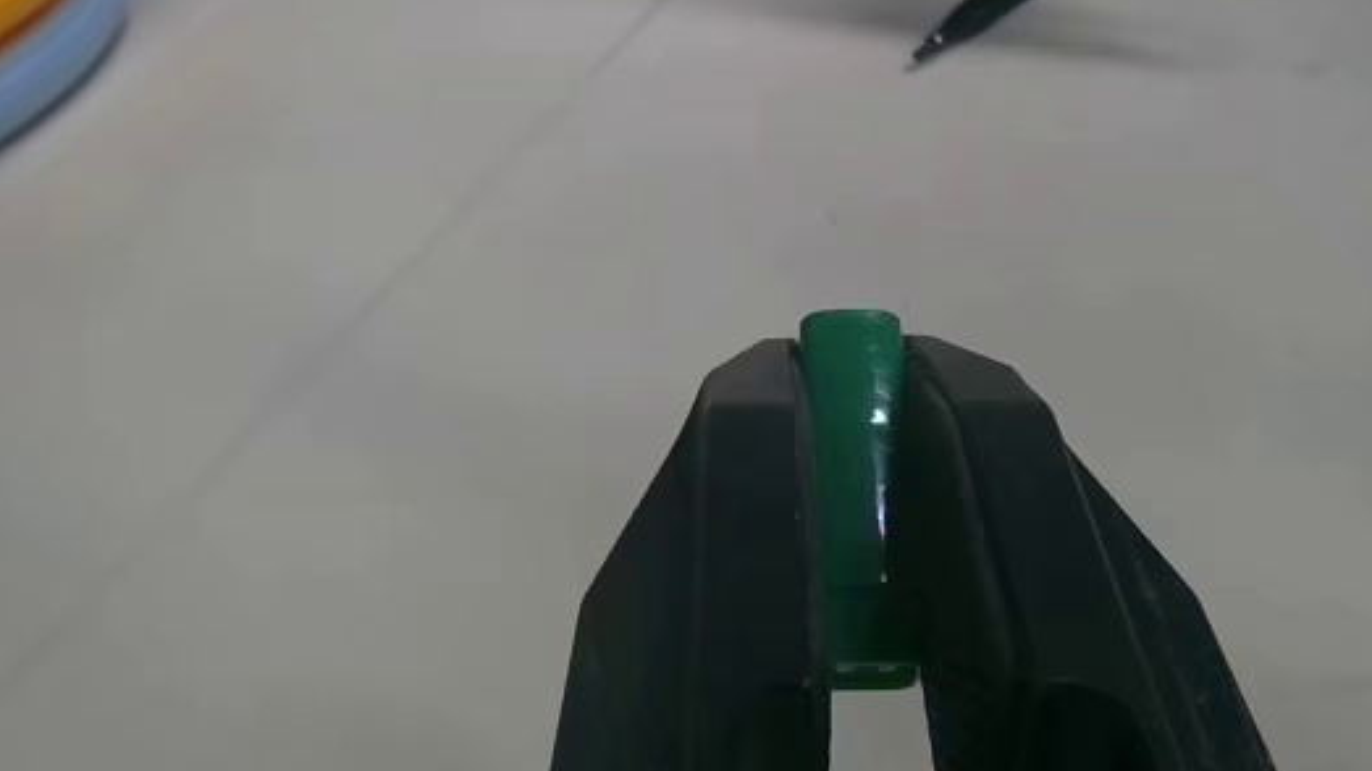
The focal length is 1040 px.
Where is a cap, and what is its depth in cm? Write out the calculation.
Location: (853, 420)
Opposite edges: (850, 309), (862, 687)
Apparent span = √((862 - 850)² + (687 - 309)²) = 378 px
Real span ≈ 3.2 cm
Depth = focal length × real span / apparent span = 1040 × 3.2 / 378 = 8.8 cm
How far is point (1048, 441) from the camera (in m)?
0.075
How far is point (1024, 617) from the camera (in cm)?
6.2
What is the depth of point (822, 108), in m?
0.297
